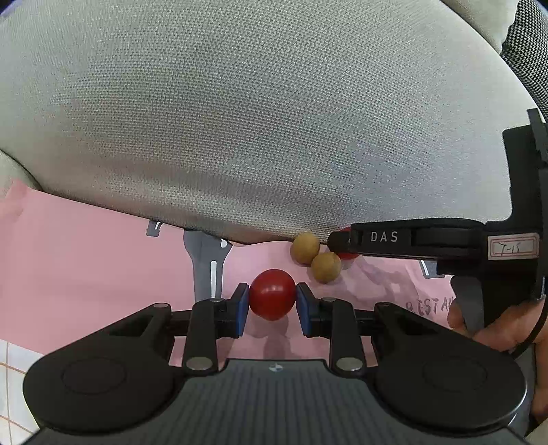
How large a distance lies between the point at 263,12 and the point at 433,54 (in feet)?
0.486

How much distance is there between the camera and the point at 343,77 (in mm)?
160

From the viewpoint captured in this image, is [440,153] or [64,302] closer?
[64,302]

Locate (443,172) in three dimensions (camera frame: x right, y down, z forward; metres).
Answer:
(0.172, -0.056, 0.219)

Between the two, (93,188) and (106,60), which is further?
(93,188)

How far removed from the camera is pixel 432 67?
0.523ft

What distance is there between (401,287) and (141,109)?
28.4 cm

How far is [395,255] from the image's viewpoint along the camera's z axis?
0.424 feet

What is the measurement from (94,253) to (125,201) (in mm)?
57

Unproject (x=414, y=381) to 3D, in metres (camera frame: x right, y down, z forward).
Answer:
(0.033, 0.038, 0.047)

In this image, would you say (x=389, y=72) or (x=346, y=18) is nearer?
(x=346, y=18)

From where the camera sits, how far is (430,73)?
162 millimetres

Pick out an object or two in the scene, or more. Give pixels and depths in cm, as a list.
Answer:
- grey cushion (257, 119): 17.2 cm
- pink cloth (85, 253): 15.8 cm
- red cherry tomato (272, 294): 13.0 cm

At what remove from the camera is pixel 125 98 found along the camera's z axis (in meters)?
0.145

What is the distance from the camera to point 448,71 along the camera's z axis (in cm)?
16.2

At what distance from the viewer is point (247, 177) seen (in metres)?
0.199

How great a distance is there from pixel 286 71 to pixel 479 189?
26.6 centimetres

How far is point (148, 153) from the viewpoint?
0.572ft
